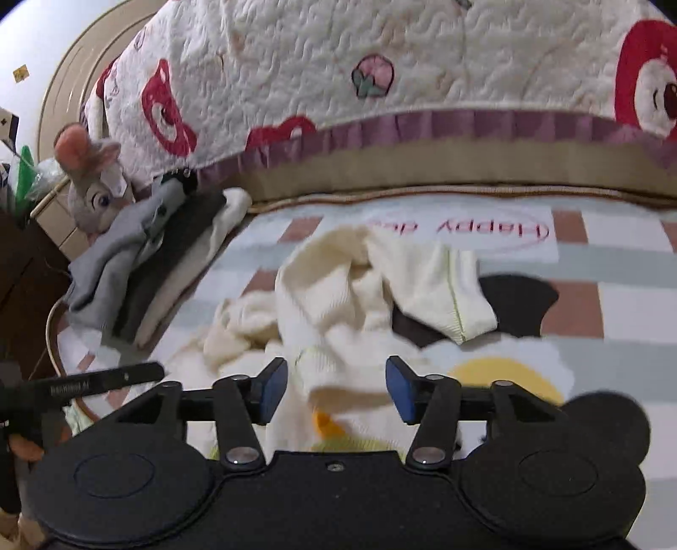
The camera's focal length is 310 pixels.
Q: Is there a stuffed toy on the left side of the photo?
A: Yes, there is a stuffed toy with pinkish ears on the left.
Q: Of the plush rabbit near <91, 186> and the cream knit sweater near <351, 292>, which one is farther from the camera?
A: The plush rabbit.
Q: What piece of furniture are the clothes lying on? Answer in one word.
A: Bed
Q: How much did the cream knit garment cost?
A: Can't tell from the photo.
